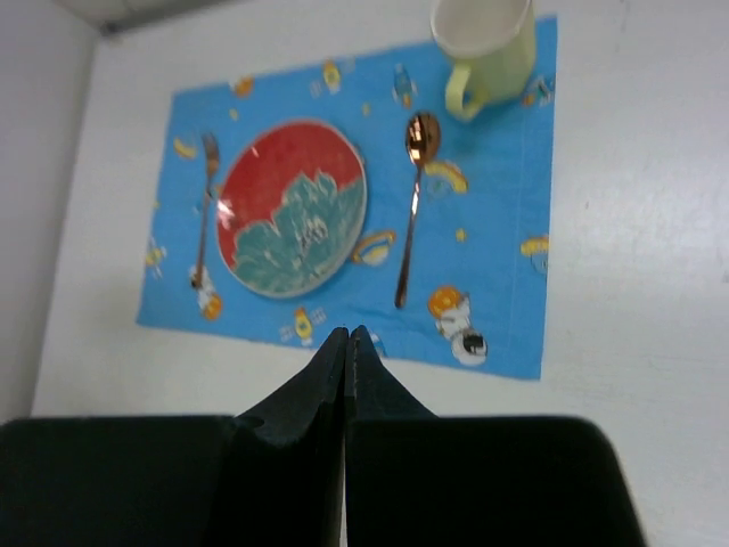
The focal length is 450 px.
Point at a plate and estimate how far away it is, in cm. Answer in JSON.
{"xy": [292, 204], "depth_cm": 55.0}
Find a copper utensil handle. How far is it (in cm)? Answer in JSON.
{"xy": [401, 295], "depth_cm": 47.7}
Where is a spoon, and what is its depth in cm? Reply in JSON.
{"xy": [424, 128], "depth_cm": 47.9}
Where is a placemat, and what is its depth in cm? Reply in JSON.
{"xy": [472, 316], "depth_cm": 44.3}
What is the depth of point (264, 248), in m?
0.56
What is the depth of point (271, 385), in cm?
53.7
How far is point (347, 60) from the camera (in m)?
0.56
